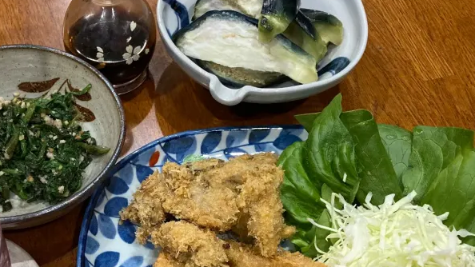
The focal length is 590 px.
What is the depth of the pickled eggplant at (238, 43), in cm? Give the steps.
Opposite edges: (178, 32), (316, 63)
Physical size ≈ 9.9 cm
Apparent size = √((316 − 178)² + (63 − 32)²) = 141 px
Depth = focal length × physical size ÷ apparent size = 590 × 9.9 ÷ 141 = 41.4 cm
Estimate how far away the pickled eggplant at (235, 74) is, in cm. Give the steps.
Opposite edges: (197, 63), (284, 78)
Physical size ≈ 6.0 cm
Apparent size = √((284 − 197)² + (78 − 63)²) = 88 px
Depth = focal length × physical size ÷ apparent size = 590 × 6.0 ÷ 88 = 40.2 cm
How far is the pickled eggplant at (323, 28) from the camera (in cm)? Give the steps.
Opposite edges: (309, 9), (337, 45)
Physical size ≈ 3.3 cm
Apparent size = √((337 − 309)² + (45 − 9)²) = 46 px
Depth = focal length × physical size ÷ apparent size = 590 × 3.3 ÷ 46 = 42.3 cm
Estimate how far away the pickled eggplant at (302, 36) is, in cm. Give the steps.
Opposite edges: (291, 22), (326, 52)
Physical size ≈ 3.3 cm
Apparent size = √((326 − 291)² + (52 − 22)²) = 46 px
Depth = focal length × physical size ÷ apparent size = 590 × 3.3 ÷ 46 = 42.3 cm
